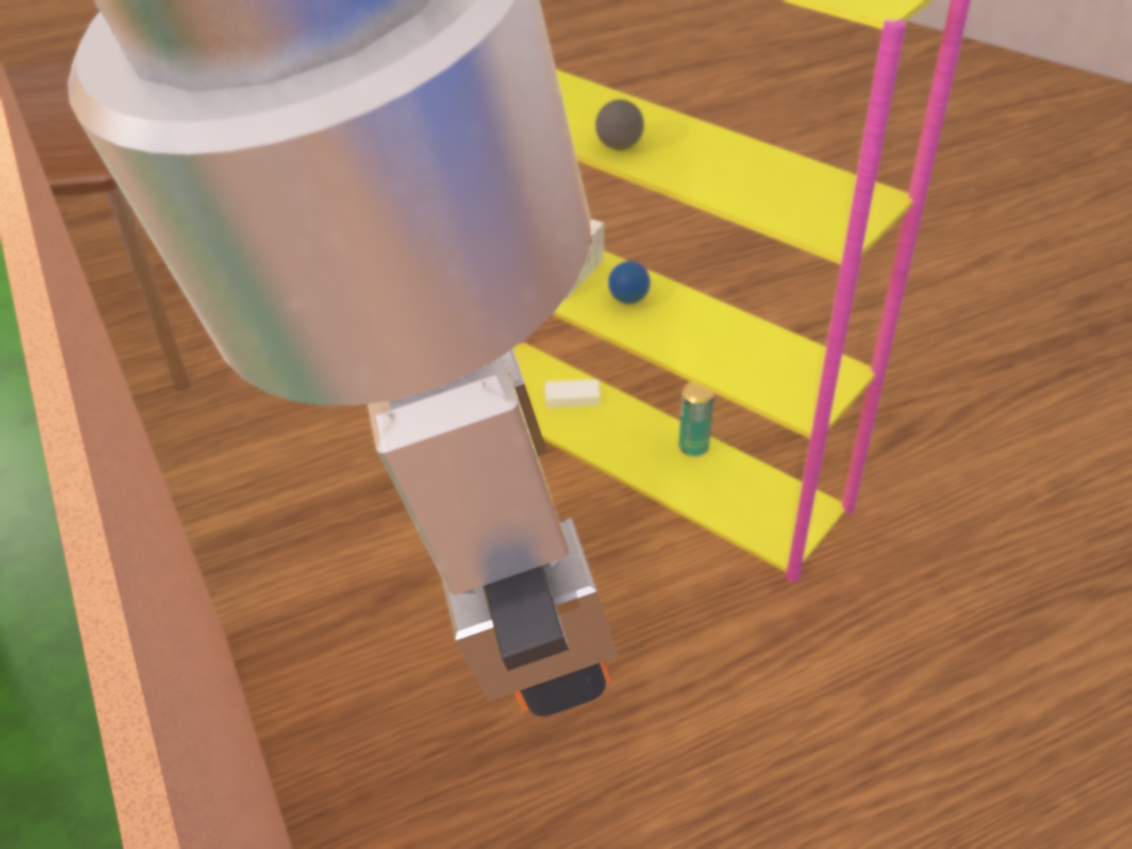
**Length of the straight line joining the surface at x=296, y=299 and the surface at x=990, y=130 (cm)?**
284 centimetres.

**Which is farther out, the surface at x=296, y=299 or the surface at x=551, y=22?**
The surface at x=551, y=22.

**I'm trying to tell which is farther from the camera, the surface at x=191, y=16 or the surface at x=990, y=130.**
The surface at x=990, y=130.

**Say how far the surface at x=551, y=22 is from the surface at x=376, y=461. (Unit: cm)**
175 centimetres.

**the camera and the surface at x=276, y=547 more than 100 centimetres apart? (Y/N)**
Y.

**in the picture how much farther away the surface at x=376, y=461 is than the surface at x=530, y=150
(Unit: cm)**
179 centimetres.

